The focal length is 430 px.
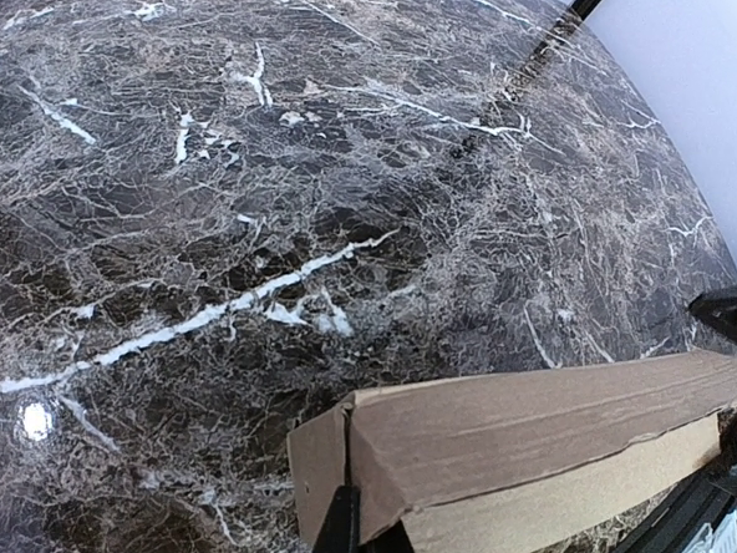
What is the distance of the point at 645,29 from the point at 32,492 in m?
0.970

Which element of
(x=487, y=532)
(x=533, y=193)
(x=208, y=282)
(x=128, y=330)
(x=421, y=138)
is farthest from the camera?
(x=533, y=193)

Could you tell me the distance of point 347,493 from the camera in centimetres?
8.4

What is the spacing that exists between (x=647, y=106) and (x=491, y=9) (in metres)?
0.320

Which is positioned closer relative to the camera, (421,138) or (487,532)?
(487,532)

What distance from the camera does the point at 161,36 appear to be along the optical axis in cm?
24.9

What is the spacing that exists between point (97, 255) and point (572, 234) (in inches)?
12.78

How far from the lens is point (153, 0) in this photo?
26.2cm

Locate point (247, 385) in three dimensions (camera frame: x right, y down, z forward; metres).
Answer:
(-0.055, 0.049, 0.183)

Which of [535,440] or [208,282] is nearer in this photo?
[535,440]

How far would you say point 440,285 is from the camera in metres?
0.245

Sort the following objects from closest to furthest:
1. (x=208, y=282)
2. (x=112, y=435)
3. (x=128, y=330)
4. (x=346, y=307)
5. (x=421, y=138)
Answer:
(x=112, y=435) → (x=128, y=330) → (x=208, y=282) → (x=346, y=307) → (x=421, y=138)

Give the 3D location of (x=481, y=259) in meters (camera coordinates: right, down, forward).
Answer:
(0.072, -0.011, 0.265)

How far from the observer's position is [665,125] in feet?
1.931

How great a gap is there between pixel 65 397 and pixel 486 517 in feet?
0.564

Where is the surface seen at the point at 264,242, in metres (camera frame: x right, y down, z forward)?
(-0.053, -0.018, 0.215)

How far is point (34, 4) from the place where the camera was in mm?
220

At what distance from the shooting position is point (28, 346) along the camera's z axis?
14.9 cm

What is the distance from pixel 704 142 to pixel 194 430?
79.3 cm

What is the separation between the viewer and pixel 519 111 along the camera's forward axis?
36.3 cm

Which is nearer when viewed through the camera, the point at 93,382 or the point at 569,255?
the point at 93,382

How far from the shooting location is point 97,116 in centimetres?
20.7

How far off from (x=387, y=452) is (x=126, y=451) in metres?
0.129
